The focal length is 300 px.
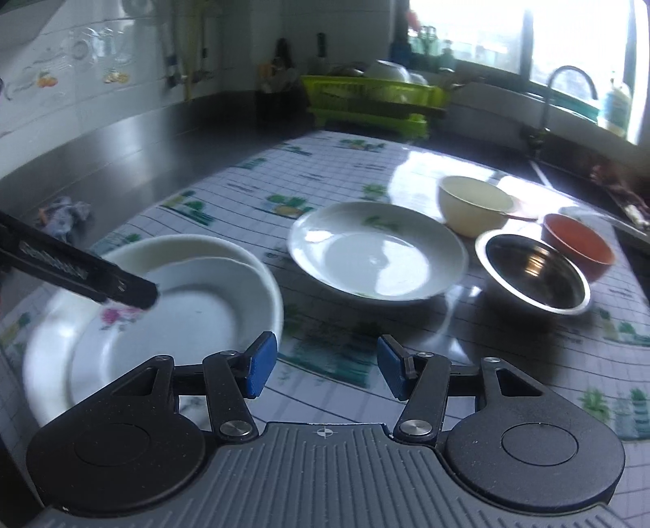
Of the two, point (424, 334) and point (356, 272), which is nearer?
point (424, 334)

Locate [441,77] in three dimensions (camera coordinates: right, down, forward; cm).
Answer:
(42.2, -70.7, 90.4)

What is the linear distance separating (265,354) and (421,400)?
66mm

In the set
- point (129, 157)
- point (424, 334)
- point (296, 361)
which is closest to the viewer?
point (296, 361)

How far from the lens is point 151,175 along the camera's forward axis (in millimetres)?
598

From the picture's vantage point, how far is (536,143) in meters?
0.818

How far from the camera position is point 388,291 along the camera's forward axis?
27.7cm

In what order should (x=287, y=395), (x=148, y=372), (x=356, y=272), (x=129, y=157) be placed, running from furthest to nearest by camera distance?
(x=129, y=157) > (x=356, y=272) > (x=287, y=395) > (x=148, y=372)

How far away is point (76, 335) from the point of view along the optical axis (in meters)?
0.185

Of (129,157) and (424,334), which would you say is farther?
(129,157)

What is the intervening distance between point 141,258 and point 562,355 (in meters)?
0.414

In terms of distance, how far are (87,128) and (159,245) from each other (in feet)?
2.443

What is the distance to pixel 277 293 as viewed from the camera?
21.8cm

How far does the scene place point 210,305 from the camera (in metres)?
0.233

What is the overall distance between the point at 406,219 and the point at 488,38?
111.5 cm

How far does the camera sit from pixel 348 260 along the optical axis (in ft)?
1.028

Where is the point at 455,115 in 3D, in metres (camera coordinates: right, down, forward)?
(0.483, -0.578, 0.969)

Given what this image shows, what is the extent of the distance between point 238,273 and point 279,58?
1216mm

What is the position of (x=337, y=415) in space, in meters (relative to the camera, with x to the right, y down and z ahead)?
(0.007, 0.096, 0.184)

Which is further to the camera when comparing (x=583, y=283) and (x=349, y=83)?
(x=349, y=83)

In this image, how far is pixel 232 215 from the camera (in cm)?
38.2

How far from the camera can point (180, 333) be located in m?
0.216

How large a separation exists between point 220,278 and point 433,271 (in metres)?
0.202
